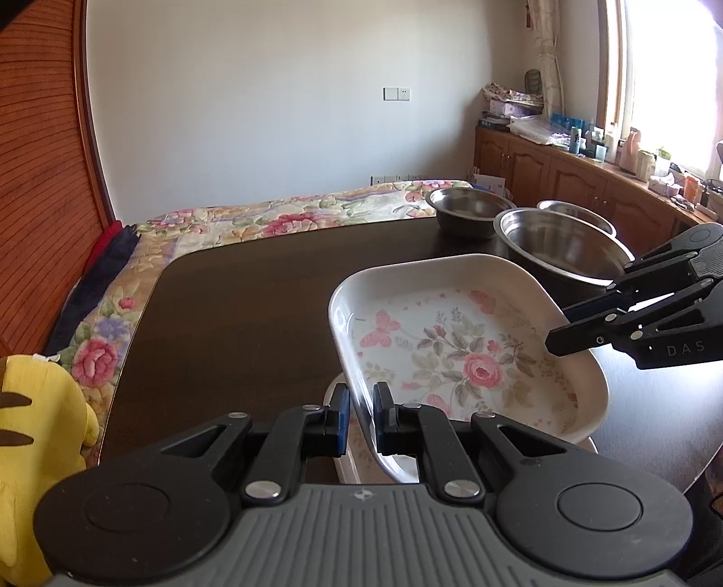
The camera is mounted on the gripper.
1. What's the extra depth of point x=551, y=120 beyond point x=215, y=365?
1.353 m.
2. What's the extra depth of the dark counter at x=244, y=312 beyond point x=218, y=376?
0.065 m.
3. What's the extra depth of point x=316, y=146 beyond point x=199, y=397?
1.666 m.
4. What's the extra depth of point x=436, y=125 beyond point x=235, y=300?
1.650 m.
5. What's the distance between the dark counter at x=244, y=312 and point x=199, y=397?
0.108 m.
